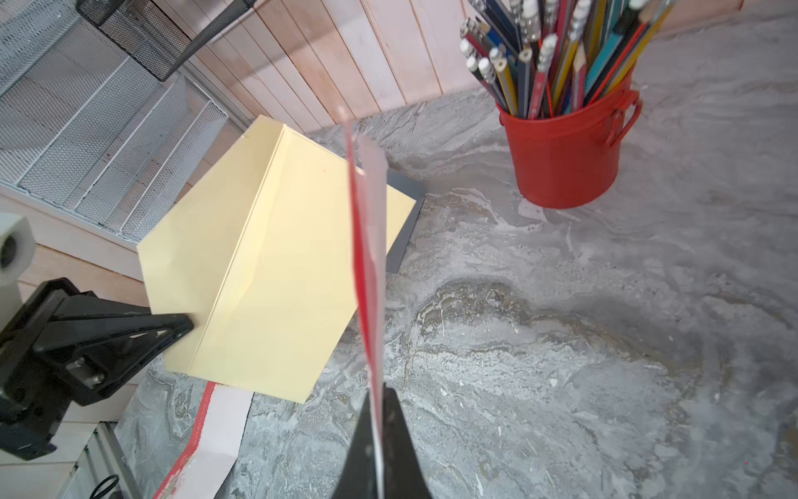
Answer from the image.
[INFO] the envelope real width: 171 mm
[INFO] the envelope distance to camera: 206 mm
